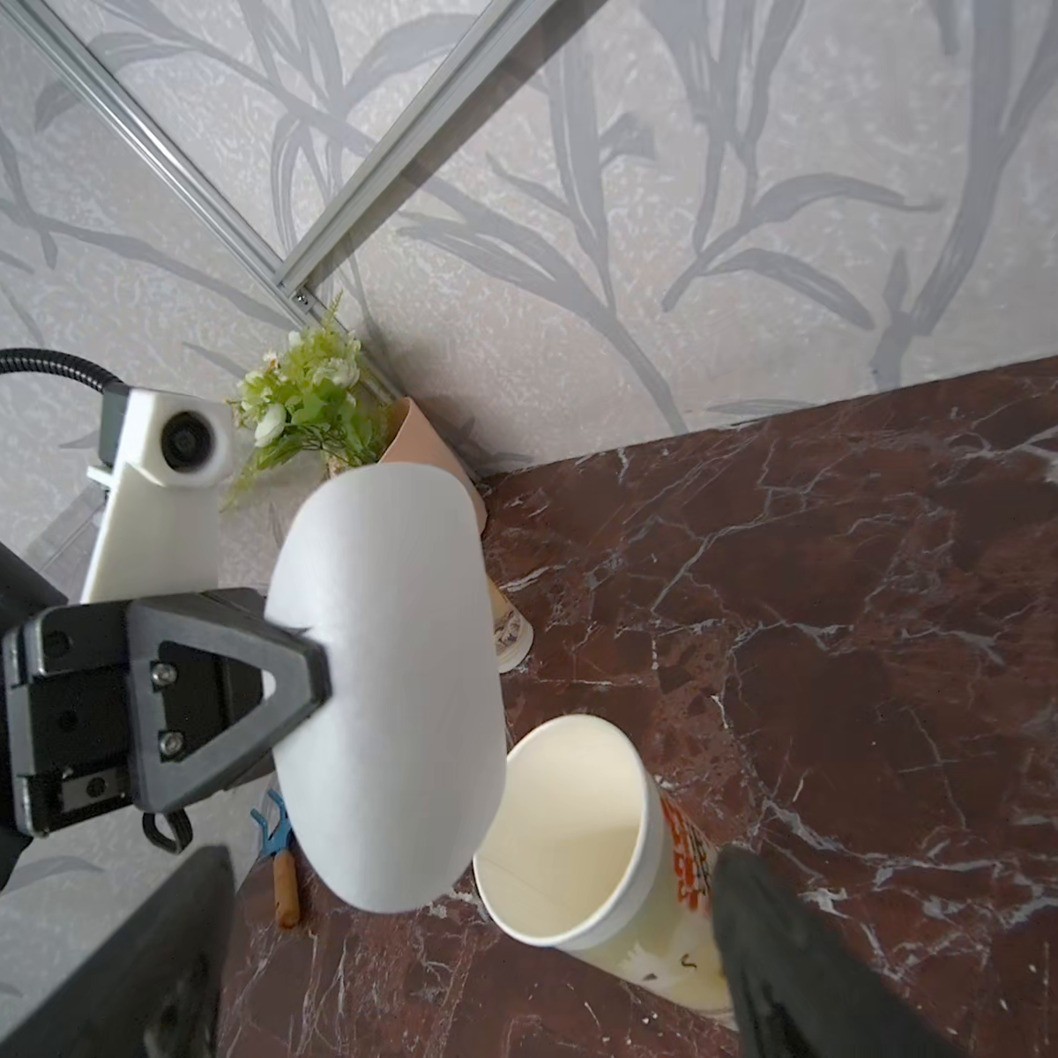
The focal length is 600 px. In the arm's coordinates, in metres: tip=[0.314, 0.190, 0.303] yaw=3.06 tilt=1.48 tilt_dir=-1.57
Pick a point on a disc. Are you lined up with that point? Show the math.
Disc: pixel (391, 686)
Spot straight below the gripper: below the picture
Offset right in the picture ≈ -0.036 m
Offset up in the picture ≈ 0.064 m
Picture right, in the arm's axes = (cos(yaw), sin(yaw)) = (cos(3.06), sin(3.06)) = (-0.997, 0.082)
Picture up, in the arm's axes = (-sin(yaw), cos(yaw)) = (-0.082, -0.997)
Move = offset right × picture right + offset up × picture up = -0.036 × (-0.997, 0.082) + 0.064 × (-0.082, -0.997) = (0.031, -0.067) m
Target = tip + move = (0.314, 0.190) + (0.031, -0.067) = (0.345, 0.123) m
Distance to move = √(0.031² + (-0.067)²) = 0.074 m
Lined up (within 0.02 m)? 0.074 ≥ 0.02, so no
